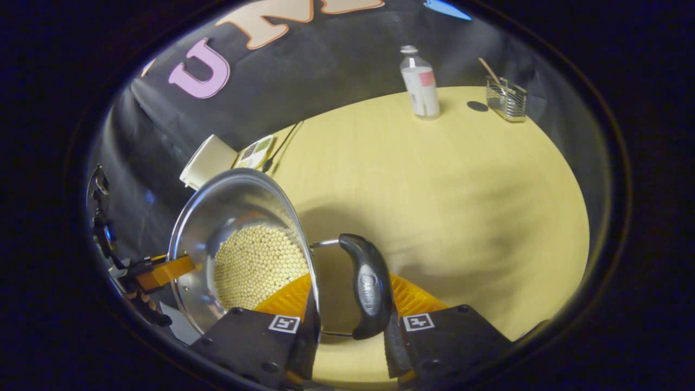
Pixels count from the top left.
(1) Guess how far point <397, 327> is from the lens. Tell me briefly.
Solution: Looks like 2.4 in.
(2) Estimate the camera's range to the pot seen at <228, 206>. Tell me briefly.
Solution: About 8.2 in from the camera.
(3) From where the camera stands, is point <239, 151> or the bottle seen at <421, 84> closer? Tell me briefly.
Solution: Closer: the bottle seen at <421, 84>
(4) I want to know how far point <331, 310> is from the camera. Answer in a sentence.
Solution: The camera is 7.5 in from point <331, 310>.
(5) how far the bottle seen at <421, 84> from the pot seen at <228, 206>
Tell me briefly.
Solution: About 15.4 in apart.
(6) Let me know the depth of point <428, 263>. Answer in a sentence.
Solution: That's 7.3 in.
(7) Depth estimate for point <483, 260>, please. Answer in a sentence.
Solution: I'd estimate 6.1 in.
